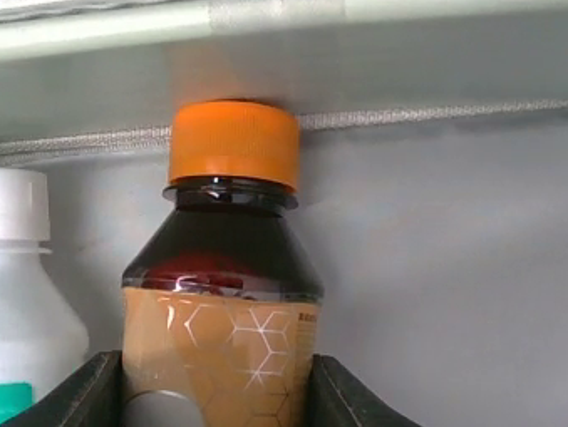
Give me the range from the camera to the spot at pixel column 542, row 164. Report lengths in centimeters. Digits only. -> 16.5
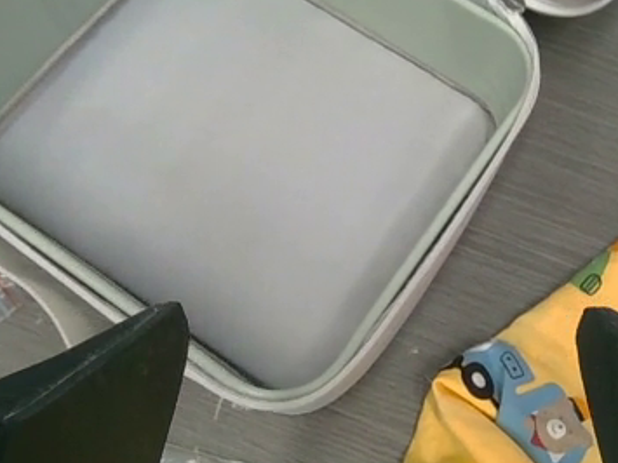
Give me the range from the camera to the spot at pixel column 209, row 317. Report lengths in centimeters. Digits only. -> 36.6
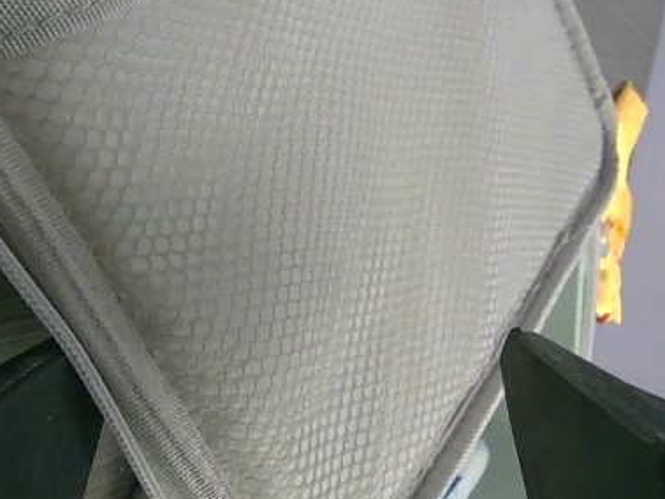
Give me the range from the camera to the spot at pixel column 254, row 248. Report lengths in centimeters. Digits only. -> 15.5
